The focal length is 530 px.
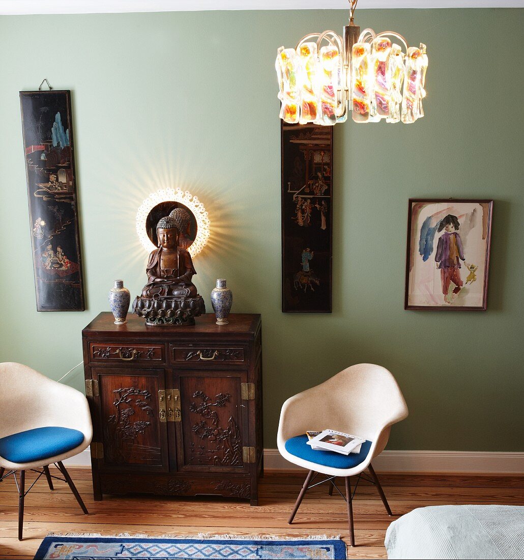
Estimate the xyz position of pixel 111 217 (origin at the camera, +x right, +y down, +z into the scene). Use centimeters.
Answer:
(-99, -41, 348)

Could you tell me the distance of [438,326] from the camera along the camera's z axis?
11.5ft

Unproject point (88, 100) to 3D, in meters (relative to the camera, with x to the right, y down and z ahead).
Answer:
(-1.09, -1.13, 3.35)

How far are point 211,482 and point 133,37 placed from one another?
9.09ft

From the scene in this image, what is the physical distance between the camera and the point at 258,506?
10.7 feet

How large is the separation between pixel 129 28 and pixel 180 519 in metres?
2.97

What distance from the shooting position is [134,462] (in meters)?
3.27

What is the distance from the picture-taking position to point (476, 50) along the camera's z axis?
3.20m

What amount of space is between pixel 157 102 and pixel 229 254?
3.47 feet

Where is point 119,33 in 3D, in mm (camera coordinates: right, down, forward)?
(-876, -1519, 3281)

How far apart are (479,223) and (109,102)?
2.45 metres

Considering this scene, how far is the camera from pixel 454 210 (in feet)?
11.0

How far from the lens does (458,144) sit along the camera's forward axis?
3297mm

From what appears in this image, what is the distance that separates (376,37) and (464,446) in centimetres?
300

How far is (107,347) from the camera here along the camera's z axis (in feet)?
10.3

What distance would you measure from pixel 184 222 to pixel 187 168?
379 mm

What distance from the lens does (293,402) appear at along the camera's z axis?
3.20 metres

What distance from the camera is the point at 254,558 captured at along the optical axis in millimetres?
2799
